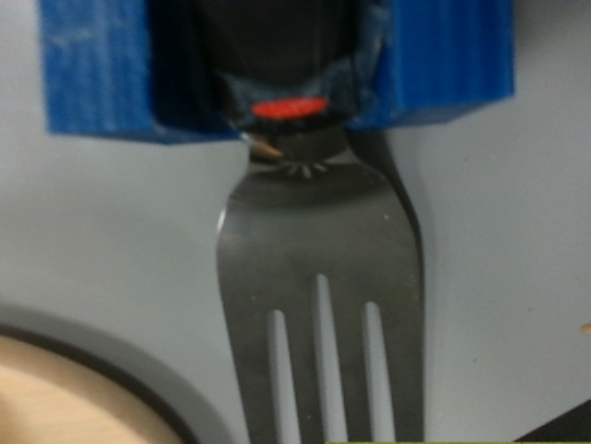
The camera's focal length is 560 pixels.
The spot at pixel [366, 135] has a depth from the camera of 11.1 centimetres.
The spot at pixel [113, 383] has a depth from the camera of 12.4 centimetres.
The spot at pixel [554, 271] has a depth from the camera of 12.1 centimetres.
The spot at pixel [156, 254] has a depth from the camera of 12.3 centimetres.
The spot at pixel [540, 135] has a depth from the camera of 10.9 centimetres.
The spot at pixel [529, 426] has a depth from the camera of 13.8 centimetres.
